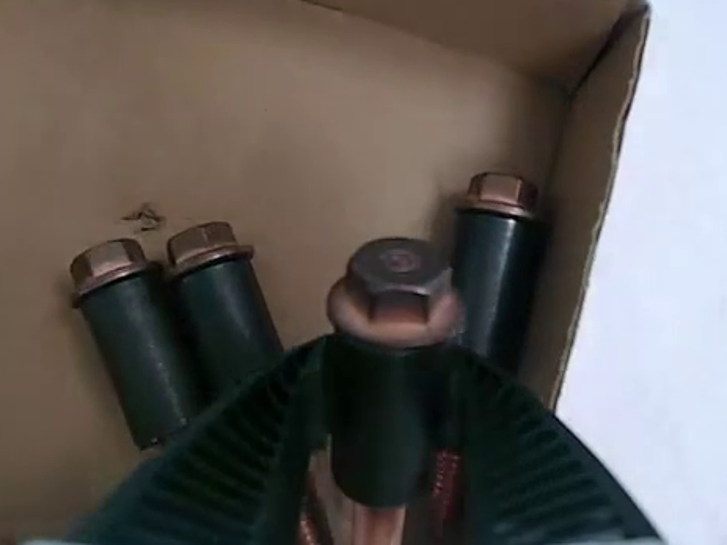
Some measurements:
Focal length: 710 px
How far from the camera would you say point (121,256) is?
About 0.164 metres.

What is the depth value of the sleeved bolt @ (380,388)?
About 0.115 metres.

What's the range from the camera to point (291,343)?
About 0.174 metres.

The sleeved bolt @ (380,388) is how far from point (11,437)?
About 0.105 metres.

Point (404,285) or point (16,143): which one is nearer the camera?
Point (404,285).

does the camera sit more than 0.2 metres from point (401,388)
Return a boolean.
False

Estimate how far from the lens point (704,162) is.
About 0.175 metres.

